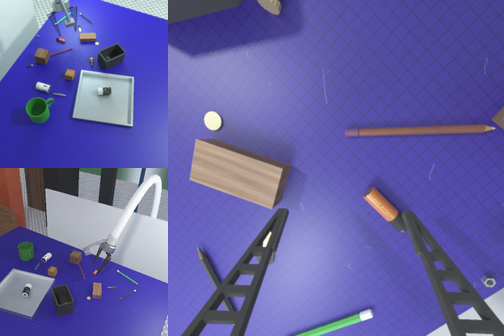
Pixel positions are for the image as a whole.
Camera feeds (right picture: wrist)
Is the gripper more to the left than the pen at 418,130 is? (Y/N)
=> Y
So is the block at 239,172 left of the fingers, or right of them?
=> Easy: left.
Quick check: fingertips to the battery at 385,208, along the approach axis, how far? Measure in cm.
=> Around 3.2 cm to go.
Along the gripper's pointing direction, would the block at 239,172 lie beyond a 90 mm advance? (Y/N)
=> N
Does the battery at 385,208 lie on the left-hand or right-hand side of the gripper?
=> Right!
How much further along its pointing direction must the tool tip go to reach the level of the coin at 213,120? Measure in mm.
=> It's 89 mm.
